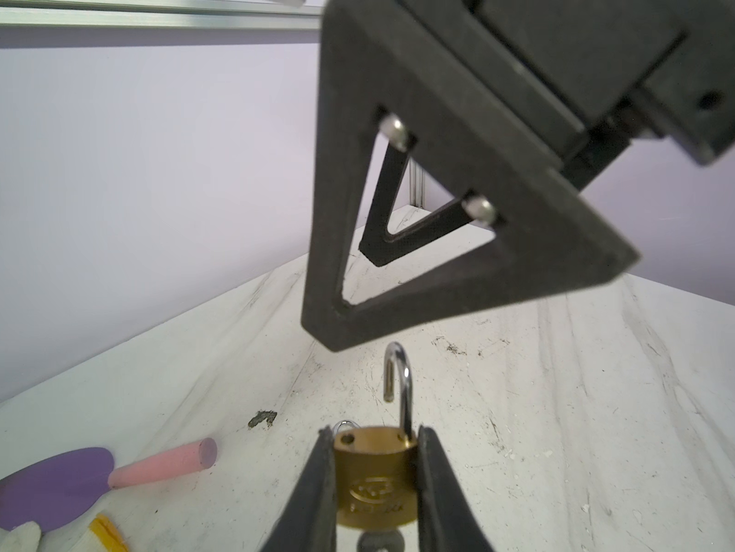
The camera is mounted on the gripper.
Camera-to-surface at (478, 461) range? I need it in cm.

about 30.7cm

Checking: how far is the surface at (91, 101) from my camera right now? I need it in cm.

about 39.9cm

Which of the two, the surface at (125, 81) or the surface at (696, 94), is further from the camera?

the surface at (125, 81)

